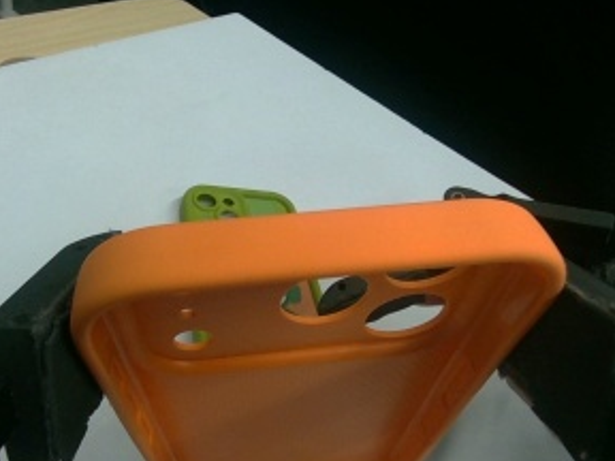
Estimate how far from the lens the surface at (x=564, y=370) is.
~7.9 cm
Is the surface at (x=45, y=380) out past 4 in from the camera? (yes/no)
no
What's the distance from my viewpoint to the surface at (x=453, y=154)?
~47.2 cm
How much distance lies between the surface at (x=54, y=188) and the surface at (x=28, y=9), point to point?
~175.8 cm
